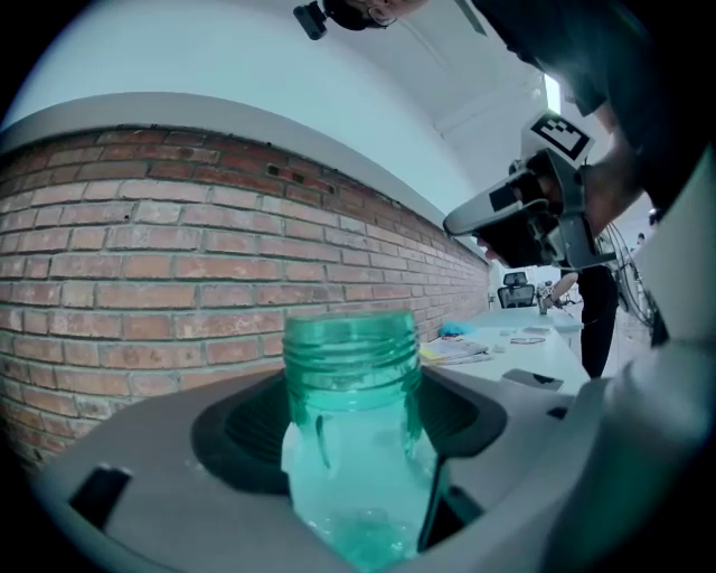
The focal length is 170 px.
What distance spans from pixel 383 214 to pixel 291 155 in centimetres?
42.2

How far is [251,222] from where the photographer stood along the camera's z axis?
0.355 metres

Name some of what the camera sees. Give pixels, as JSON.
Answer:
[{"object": "spray bottle", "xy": [358, 476]}]

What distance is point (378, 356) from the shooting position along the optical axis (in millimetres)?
62

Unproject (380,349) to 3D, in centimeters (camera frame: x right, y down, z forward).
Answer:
(0.9, 2.4, 6.3)

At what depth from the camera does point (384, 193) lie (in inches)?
25.37

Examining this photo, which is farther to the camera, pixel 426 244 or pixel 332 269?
pixel 426 244

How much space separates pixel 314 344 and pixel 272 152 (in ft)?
1.929

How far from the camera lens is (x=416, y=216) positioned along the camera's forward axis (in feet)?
2.906

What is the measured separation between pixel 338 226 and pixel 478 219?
0.446 metres

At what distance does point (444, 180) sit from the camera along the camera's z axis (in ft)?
3.167

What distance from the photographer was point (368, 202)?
63.8 cm

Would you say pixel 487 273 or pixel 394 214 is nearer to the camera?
pixel 394 214

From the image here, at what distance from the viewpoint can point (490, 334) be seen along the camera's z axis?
75.6 cm

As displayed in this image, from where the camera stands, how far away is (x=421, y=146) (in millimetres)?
812

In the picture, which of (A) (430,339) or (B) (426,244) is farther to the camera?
(B) (426,244)

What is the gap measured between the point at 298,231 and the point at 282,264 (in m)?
0.107

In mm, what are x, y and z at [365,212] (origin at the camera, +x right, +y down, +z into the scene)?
(34, -290, 615)
